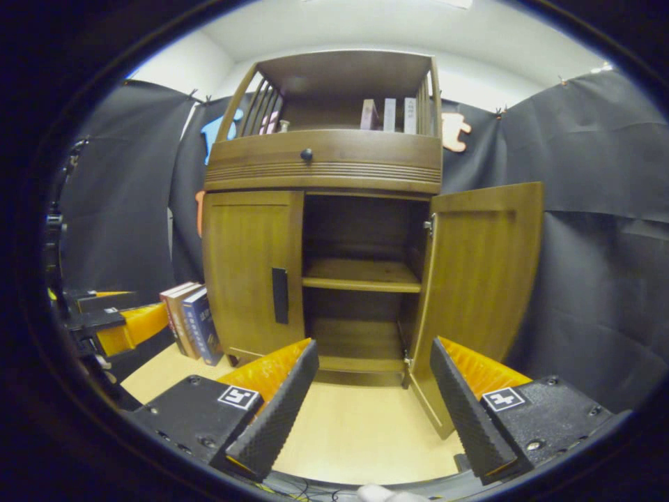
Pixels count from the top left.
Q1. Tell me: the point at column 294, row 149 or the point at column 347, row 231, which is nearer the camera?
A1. The point at column 294, row 149.

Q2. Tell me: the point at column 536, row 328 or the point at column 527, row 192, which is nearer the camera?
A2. The point at column 527, row 192.

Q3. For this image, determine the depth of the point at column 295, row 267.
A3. 480 mm.

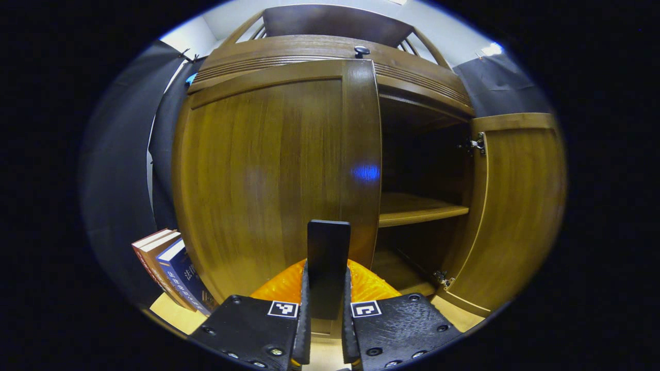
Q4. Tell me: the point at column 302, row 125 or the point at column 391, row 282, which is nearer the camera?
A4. The point at column 302, row 125.

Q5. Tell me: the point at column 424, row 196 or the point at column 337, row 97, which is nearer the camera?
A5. The point at column 337, row 97.

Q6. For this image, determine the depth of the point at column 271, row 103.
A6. 137 mm.

